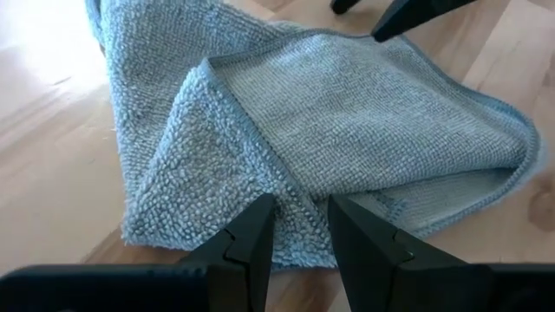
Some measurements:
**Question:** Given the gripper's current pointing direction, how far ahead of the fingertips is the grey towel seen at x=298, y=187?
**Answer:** Along the gripper's pointing direction, the grey towel seen at x=298, y=187 lies ahead of the fingertips by 5 millimeters.

